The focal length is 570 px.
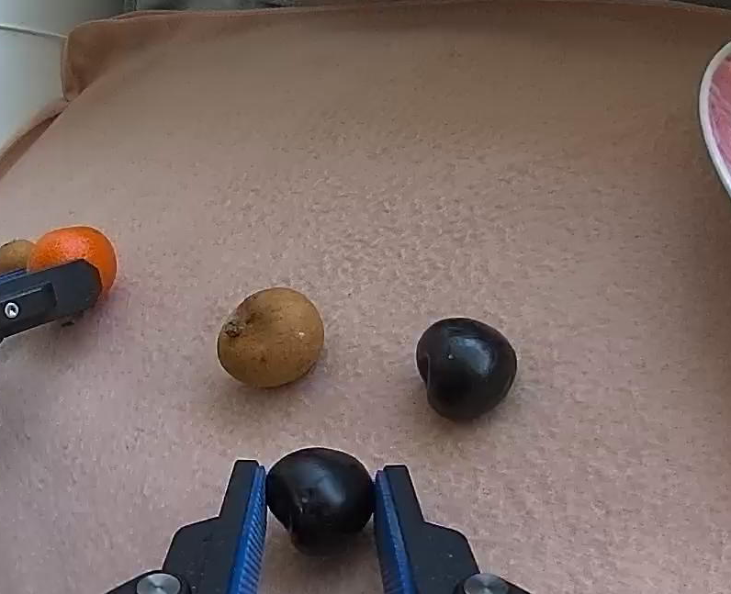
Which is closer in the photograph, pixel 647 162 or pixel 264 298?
pixel 264 298

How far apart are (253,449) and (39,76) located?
0.373 metres

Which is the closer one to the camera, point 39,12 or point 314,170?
point 314,170

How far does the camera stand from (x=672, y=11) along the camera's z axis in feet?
0.677

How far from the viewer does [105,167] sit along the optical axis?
0.945ft

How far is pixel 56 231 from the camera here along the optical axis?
0.642ft

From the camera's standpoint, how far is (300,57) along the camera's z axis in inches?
11.45

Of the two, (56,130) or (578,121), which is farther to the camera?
(56,130)

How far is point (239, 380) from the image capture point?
0.496ft

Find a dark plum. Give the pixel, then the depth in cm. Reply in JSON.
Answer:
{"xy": [466, 367], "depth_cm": 12.8}

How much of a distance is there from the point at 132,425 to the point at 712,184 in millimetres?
203

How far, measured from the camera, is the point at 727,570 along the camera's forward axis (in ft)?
0.303

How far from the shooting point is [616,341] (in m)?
0.137

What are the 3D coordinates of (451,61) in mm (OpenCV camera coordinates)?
(41, -109, 244)

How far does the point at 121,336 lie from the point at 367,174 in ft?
0.359

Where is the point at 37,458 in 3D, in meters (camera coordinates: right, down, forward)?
(-0.113, 0.055, 0.166)

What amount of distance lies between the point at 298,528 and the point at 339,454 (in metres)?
0.019

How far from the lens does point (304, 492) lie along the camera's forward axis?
0.113 m
